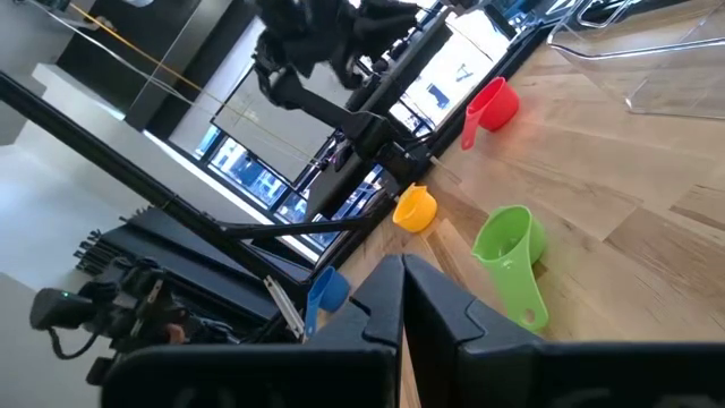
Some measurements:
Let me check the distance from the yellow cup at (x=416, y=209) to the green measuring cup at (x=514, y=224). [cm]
About 22.6 centimetres.

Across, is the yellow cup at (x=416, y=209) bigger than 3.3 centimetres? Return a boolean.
True

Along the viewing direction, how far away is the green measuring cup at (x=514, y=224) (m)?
About 0.365 metres.

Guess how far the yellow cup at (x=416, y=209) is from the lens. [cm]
About 57.9 centimetres.

